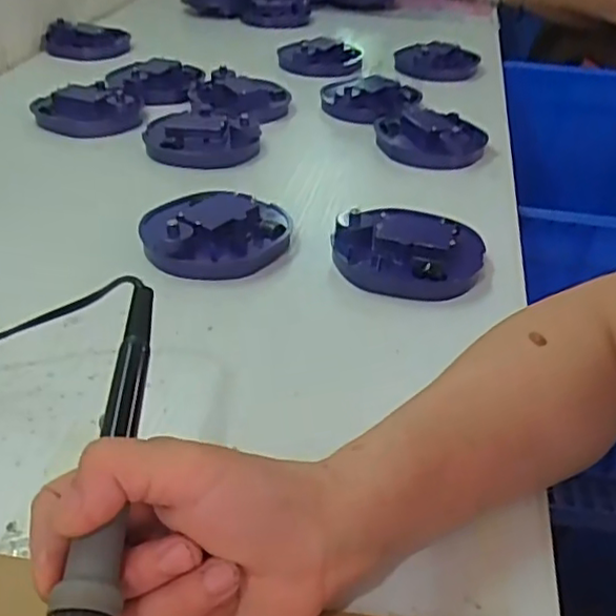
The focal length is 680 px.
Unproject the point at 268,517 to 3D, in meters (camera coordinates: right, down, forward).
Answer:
(-0.014, 0.073, 0.232)

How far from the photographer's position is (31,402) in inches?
14.81

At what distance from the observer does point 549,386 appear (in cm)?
32.2

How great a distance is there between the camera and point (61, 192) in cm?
63.9

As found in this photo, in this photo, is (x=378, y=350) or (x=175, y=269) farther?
(x=175, y=269)

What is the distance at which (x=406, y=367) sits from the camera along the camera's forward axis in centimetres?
42.3

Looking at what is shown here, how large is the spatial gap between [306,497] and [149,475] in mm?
58

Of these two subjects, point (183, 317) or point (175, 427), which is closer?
point (175, 427)

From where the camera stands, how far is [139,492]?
222mm

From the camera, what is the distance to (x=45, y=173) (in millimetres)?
635

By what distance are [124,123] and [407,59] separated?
0.405 metres

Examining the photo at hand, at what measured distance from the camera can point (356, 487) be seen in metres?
0.254

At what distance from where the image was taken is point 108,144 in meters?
0.666

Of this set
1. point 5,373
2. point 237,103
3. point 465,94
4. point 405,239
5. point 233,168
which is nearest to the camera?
point 5,373

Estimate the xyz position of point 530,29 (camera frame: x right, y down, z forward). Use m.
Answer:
(0.393, -0.490, 1.251)

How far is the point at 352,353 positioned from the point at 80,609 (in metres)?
0.254

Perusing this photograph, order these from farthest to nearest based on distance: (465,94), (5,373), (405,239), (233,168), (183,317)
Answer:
1. (465,94)
2. (233,168)
3. (405,239)
4. (183,317)
5. (5,373)

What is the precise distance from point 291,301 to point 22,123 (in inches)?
15.23

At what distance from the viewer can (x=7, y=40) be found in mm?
975

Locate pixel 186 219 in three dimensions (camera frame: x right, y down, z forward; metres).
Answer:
(-0.087, -0.063, 0.497)

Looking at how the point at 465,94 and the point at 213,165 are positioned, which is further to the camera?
the point at 465,94

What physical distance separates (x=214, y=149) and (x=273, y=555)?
1.581 feet

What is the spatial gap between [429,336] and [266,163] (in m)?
0.277
